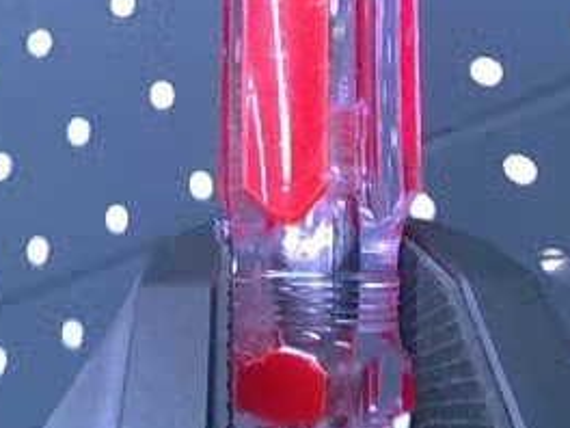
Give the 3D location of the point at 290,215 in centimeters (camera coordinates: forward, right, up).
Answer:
(9.5, 0.1, 0.0)

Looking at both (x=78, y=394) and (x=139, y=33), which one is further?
(x=139, y=33)

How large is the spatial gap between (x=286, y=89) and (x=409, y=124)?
0.049 feet

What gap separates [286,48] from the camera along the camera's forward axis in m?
0.095

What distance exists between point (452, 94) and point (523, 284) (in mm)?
106

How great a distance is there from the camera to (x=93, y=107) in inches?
7.62

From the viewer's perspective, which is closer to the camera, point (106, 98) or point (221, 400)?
point (221, 400)

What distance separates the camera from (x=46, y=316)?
0.660 ft

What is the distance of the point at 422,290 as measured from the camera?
0.089 m

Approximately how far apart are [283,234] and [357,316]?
0.012m

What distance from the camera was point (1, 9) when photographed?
0.640ft

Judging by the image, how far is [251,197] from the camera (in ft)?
0.318

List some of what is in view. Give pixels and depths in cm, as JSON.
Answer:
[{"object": "screwdriver", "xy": [318, 37], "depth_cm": 9.5}]

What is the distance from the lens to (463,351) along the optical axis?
0.247 feet

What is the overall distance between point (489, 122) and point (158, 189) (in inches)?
2.89

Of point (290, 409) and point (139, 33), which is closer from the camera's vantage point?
point (290, 409)

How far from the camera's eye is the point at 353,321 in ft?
0.311

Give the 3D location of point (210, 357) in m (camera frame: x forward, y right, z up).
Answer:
(0.072, -0.006, -0.012)
